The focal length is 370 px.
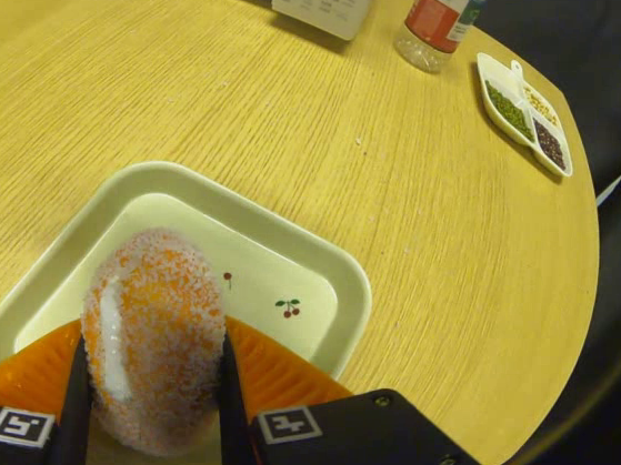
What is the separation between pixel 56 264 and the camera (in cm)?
14.1

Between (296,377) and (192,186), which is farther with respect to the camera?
(192,186)

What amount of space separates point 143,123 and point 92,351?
0.550ft

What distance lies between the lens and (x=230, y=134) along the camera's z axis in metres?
0.221

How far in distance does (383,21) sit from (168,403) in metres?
0.488

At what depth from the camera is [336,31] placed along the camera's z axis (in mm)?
287

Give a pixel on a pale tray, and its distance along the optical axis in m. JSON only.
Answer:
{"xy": [328, 275], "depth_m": 0.209}

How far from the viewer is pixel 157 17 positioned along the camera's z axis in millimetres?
244

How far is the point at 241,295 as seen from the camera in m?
0.187

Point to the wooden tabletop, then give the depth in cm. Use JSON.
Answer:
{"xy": [106, 92], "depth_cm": 19.5}

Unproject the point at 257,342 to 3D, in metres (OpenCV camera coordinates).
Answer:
(-0.017, 0.048, 0.131)

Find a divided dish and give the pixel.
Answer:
(526, 112)

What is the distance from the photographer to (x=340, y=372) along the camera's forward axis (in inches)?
6.95

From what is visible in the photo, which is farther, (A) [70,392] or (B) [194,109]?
(B) [194,109]

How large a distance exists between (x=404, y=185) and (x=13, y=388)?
0.265 meters

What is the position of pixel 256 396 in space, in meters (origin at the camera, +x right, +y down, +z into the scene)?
(-0.011, 0.056, 0.098)

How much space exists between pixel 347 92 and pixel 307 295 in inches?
7.59

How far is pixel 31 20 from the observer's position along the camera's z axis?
7.46 inches

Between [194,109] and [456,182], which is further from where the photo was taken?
[456,182]

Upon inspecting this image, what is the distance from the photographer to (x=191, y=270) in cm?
11.8
